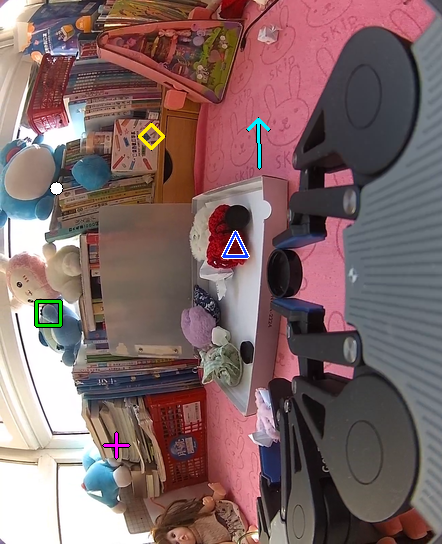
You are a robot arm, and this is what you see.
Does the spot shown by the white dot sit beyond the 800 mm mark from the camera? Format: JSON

{"estimate": false}

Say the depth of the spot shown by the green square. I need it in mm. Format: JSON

{"estimate_mm": 458}

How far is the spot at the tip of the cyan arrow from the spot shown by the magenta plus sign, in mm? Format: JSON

{"estimate_mm": 722}

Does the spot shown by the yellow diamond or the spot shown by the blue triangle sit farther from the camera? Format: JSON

{"estimate": "spot shown by the yellow diamond"}

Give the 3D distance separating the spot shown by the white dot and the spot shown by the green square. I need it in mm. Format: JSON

{"estimate_mm": 276}

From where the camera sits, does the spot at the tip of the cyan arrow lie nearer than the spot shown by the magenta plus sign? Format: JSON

{"estimate": true}

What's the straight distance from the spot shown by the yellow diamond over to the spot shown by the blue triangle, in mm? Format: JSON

{"estimate_mm": 324}

